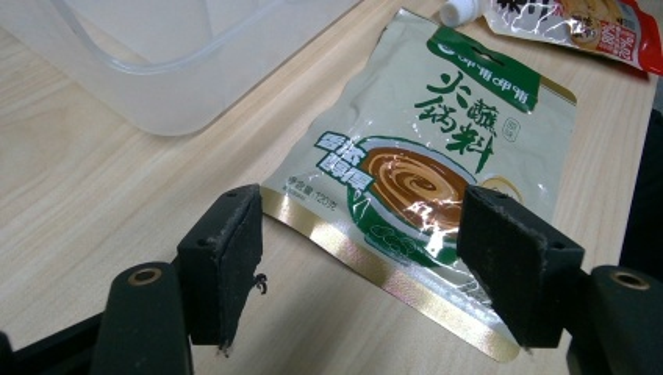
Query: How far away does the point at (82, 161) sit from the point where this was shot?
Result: In this image, the depth of the point at (82, 161) is roughly 0.145 m.
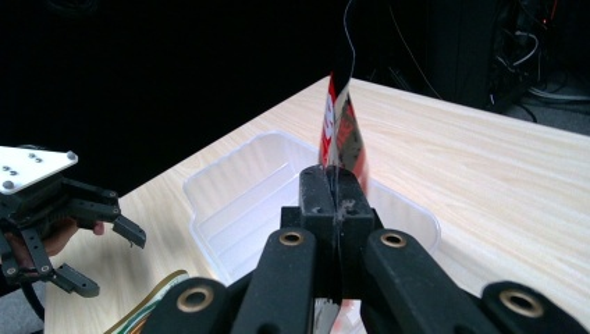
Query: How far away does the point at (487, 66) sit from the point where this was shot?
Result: In this image, the depth of the point at (487, 66) is roughly 1.211 m.
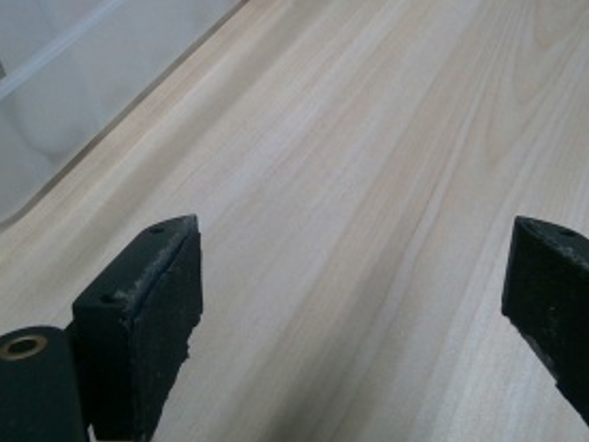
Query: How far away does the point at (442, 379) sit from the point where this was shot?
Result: In this image, the depth of the point at (442, 379) is roughly 0.137 m.
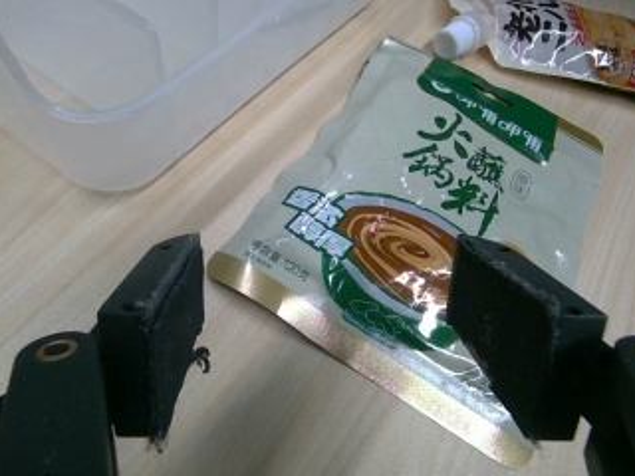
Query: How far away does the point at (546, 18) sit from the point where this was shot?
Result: In this image, the depth of the point at (546, 18) is roughly 0.254 m.
